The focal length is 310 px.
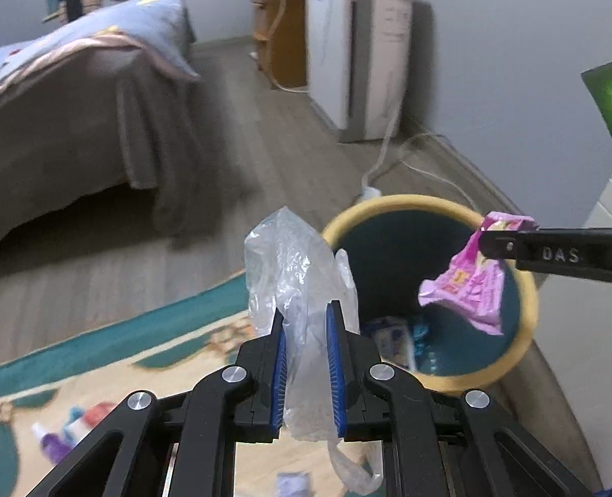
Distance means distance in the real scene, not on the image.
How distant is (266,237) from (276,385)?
0.257ft

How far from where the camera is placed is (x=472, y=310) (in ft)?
0.56

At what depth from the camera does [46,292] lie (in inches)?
23.64

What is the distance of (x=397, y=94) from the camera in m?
0.93

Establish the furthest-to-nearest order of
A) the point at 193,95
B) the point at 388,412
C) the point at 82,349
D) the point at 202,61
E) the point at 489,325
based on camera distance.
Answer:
the point at 202,61, the point at 193,95, the point at 82,349, the point at 489,325, the point at 388,412

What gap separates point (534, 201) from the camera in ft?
2.01

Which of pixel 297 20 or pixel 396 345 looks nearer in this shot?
pixel 396 345

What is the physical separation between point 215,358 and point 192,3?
10.325 feet

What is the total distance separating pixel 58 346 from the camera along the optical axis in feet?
0.89

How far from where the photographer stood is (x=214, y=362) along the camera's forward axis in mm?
276

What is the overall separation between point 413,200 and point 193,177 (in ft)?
2.07

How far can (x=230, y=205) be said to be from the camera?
0.81 metres

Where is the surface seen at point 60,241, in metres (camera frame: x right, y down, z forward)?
(-0.737, -0.014, 0.723)

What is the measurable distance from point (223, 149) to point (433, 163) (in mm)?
710

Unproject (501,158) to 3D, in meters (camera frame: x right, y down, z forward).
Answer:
(0.518, -0.235, 0.683)

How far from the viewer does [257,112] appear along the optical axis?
1.23 meters

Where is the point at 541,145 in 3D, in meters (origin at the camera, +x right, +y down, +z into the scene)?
(0.547, -0.233, 0.541)

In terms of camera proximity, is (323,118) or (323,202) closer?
(323,202)

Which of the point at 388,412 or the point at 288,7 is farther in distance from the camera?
the point at 288,7

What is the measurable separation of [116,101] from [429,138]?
3.033ft

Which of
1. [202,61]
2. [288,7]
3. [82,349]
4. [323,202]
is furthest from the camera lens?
[202,61]

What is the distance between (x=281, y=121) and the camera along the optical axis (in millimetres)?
1157

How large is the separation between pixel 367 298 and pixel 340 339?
39.8 cm
